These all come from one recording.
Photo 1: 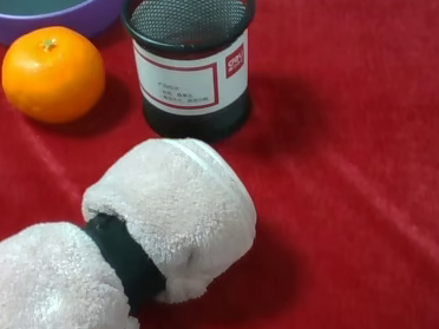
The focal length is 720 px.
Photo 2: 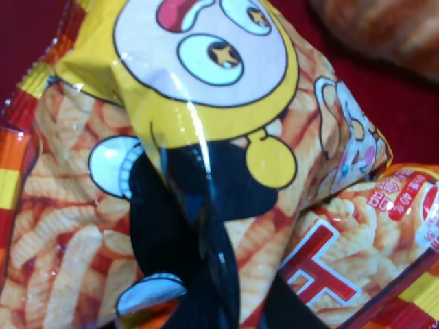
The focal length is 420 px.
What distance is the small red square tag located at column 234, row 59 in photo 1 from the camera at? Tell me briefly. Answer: Roughly 46.9 cm from the viewpoint.
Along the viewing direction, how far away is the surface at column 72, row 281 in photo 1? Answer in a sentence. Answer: It's roughly 36.2 cm from the lens.
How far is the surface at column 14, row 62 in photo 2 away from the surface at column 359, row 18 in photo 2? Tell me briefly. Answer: approx 16.7 cm
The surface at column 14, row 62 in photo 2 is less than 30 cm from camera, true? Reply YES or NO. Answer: YES
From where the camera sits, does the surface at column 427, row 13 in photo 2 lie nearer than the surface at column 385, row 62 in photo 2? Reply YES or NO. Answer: YES
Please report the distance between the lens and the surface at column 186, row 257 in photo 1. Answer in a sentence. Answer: The depth is 39.3 cm.
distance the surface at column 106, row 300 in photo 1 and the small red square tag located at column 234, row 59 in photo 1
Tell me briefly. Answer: approx 18.5 cm
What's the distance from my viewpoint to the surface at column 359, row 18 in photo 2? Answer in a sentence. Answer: It's 20.3 cm away.
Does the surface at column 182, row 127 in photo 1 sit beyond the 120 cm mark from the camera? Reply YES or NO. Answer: NO
